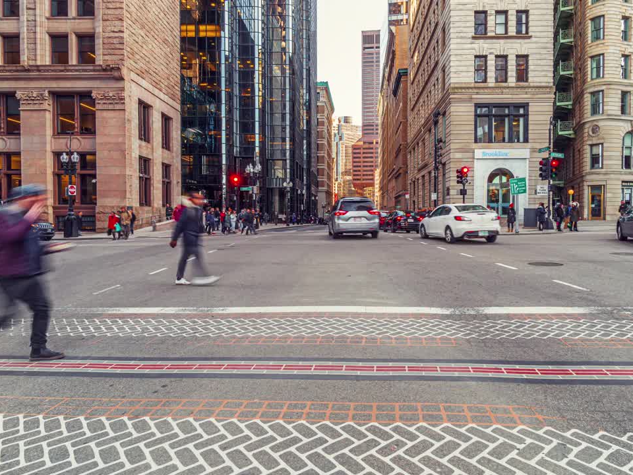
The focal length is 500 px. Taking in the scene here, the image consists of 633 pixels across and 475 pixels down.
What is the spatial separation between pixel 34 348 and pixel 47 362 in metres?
0.25

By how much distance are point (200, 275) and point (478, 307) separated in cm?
555

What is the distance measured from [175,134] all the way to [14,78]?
13.9m

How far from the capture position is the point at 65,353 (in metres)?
5.09

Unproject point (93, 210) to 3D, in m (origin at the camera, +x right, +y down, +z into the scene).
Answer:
(-15.69, -1.88, 34.37)

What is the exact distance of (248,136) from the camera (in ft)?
236

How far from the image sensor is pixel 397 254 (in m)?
15.8

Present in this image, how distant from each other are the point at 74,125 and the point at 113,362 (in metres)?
34.6

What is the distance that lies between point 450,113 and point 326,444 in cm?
4299

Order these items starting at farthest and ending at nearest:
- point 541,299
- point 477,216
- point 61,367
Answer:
point 477,216
point 541,299
point 61,367

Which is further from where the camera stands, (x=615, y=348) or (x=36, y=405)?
(x=615, y=348)

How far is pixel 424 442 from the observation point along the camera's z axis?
3.11m

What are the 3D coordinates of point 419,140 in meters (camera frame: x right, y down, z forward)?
(12.60, -11.86, 61.84)

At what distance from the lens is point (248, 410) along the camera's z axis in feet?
11.8

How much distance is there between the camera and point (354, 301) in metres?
7.85

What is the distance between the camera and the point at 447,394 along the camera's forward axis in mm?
3899

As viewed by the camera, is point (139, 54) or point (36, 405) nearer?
point (36, 405)

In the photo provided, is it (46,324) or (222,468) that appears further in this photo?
(46,324)

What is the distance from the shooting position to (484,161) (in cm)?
4309

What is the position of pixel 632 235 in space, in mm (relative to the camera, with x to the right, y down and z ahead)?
(11406, -60, 18590)

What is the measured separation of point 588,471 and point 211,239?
88.9 feet

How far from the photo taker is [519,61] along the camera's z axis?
4307cm

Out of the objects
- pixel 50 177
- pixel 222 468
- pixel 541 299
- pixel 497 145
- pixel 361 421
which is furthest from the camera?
pixel 497 145
